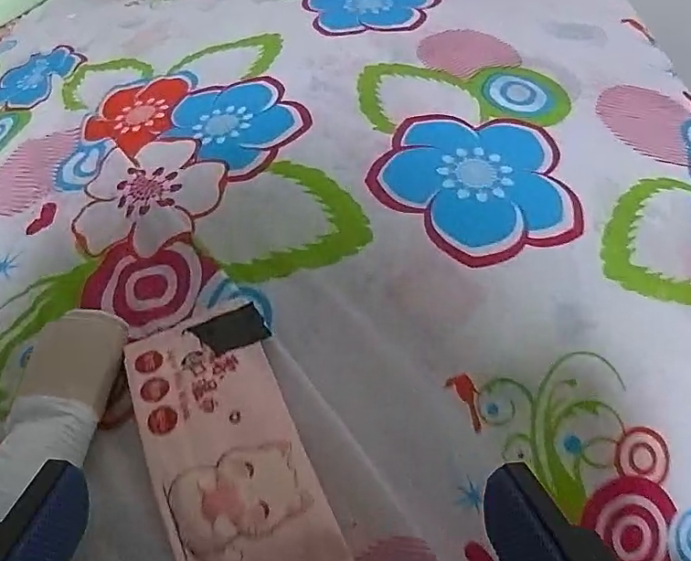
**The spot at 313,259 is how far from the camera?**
approximately 18.4cm

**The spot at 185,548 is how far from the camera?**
approximately 12.2cm

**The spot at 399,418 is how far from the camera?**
approximately 14.6cm

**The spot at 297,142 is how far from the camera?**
approximately 22.7cm

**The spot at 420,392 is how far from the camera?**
approximately 15.1cm

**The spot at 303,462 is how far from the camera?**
approximately 13.2cm

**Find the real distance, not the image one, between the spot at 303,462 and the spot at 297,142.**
approximately 13.9cm

